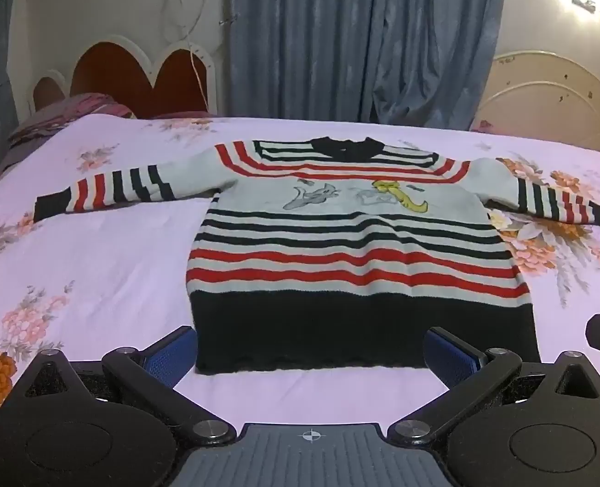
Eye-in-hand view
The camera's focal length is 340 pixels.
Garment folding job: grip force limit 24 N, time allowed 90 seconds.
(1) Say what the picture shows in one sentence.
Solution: A striped long-sleeved sweater is laid out on a bed with a floral sheet, seen from behind a black gripper.
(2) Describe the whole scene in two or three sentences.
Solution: A striped sweater in white, black and red lies flat with its sleeves stretched out on a bed covered by a pale pink floral sheet. Behind it are grey-blue curtains, a brown headboard with curved cream edging on the left and a cream curved panel on the right. Black gripper parts with blue pads are visible along the bottom edge.
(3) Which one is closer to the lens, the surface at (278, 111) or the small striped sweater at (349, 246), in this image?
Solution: The small striped sweater at (349, 246)
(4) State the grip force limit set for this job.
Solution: 24 N
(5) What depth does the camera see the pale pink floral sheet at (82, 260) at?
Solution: 0.391 m
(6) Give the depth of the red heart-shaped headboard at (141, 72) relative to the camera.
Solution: 1.629 m
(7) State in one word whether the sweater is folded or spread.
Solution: Spread
